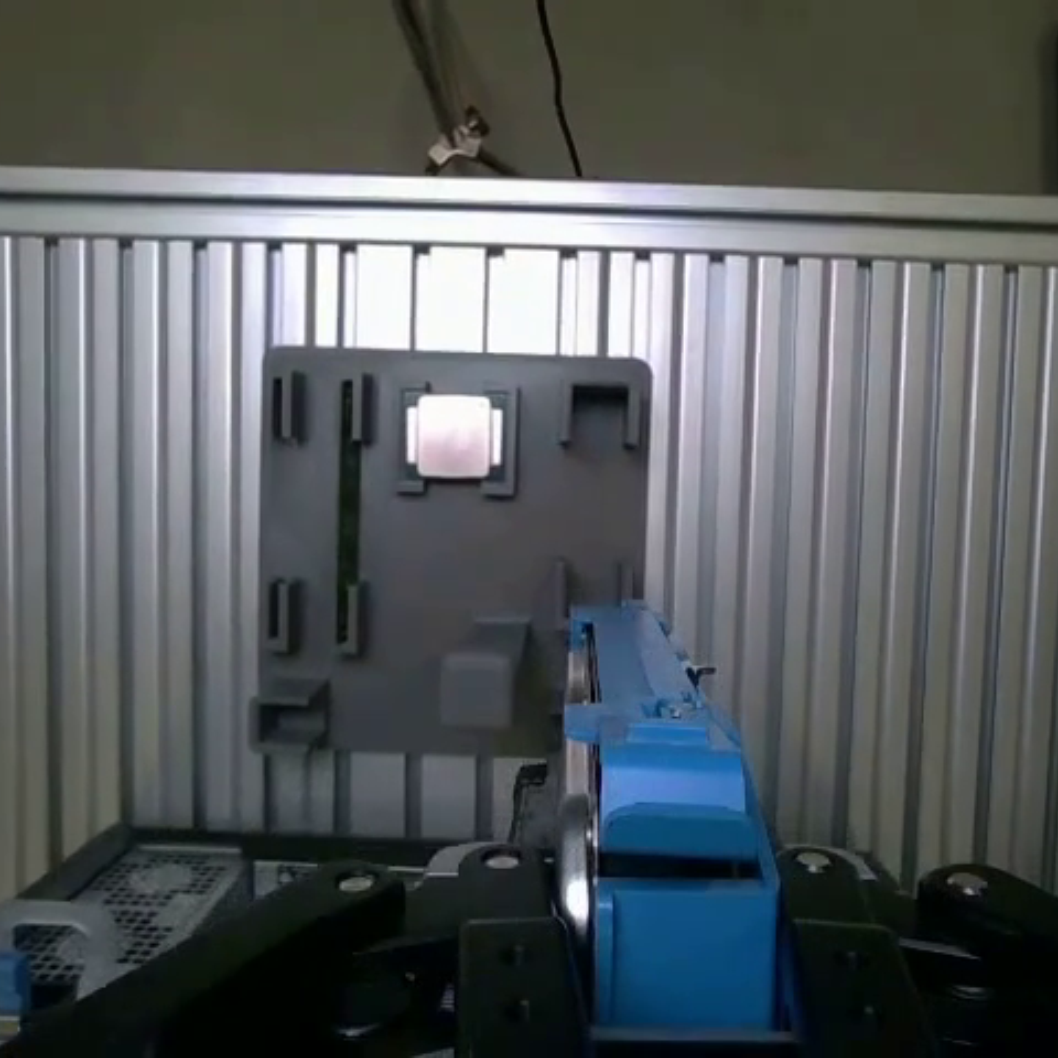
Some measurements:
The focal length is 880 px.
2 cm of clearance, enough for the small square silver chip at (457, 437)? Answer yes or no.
no
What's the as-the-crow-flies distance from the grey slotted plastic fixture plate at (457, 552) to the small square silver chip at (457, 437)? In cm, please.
About 6.1 cm, straight-line.
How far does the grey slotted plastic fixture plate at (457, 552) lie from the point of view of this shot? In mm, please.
The grey slotted plastic fixture plate at (457, 552) sits about 461 mm away.
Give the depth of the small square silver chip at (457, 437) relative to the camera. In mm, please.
Approximately 446 mm.
